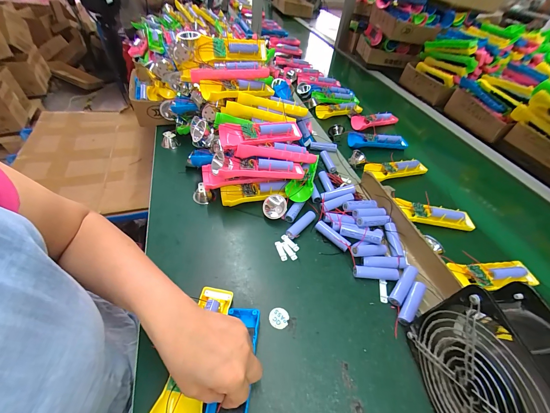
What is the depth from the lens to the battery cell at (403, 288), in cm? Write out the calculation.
Opposite edges: (414, 266), (393, 305)
Real size across the view ≈ 6.5 cm
Size in pixels = √((414 - 393)² + (305 - 266)²) = 44 px
Focal length ≈ 240 px
Distance = focal length × real size / size in pixels = 240 × 6.5 / 44 = 35.5 cm
